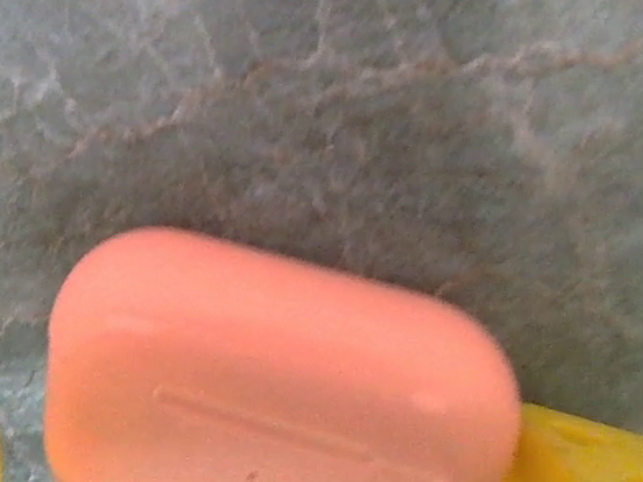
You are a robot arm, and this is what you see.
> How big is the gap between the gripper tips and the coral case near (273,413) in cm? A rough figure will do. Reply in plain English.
Straight-line range from the fingertips to the coral case near (273,413): 2 centimetres.
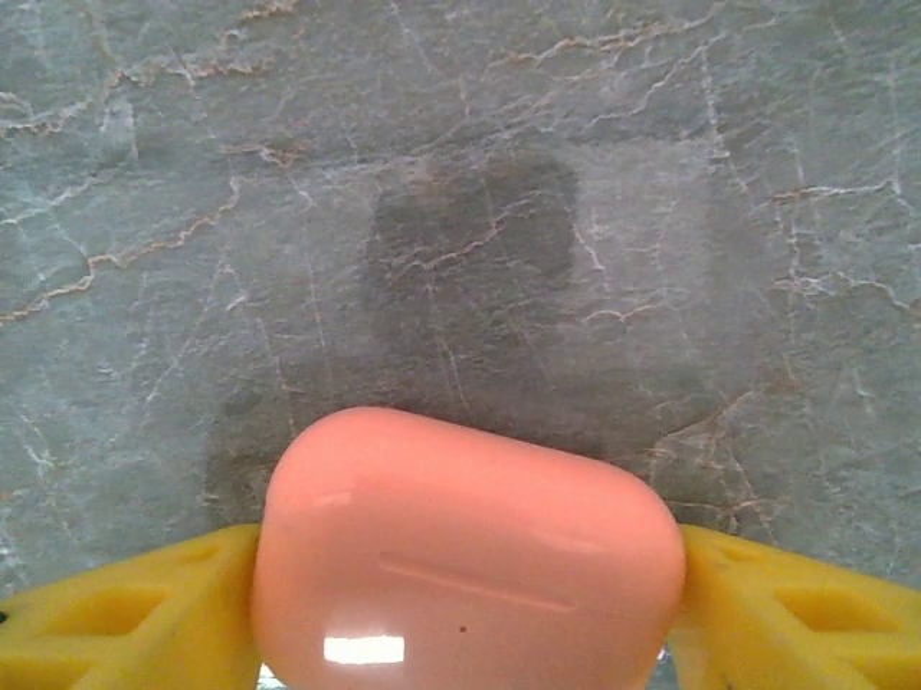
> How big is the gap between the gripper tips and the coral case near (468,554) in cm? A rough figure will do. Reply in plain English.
Straight-line range from the fingertips to the coral case near (468,554): 2 centimetres.
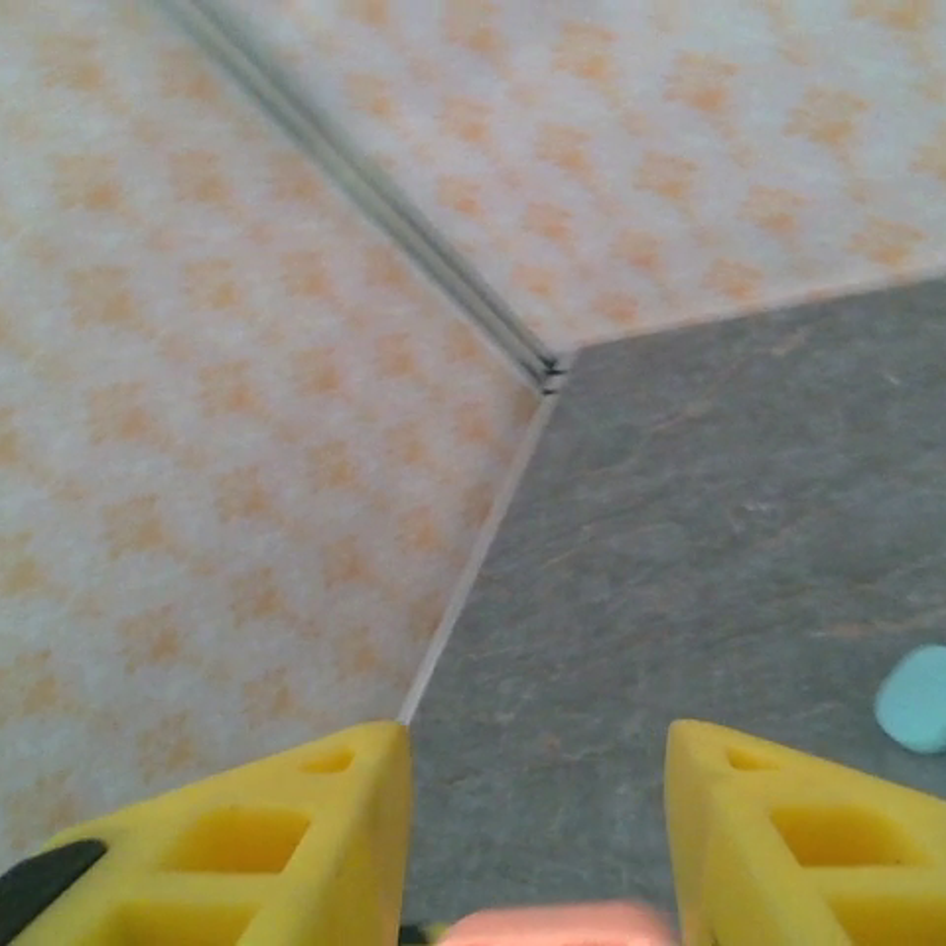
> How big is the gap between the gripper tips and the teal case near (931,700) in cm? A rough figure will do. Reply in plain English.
Straight-line range from the fingertips to the teal case: 40 centimetres.
